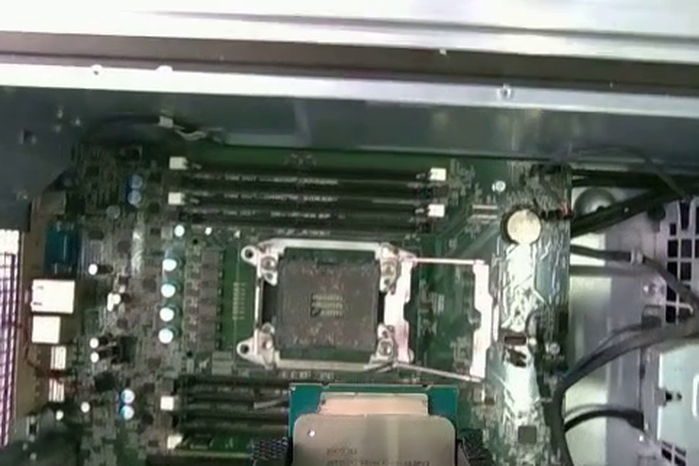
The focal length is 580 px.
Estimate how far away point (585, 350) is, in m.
0.354
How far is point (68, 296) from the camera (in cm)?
31.0
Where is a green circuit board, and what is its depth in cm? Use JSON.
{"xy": [168, 221], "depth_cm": 33.6}
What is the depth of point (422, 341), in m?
0.340
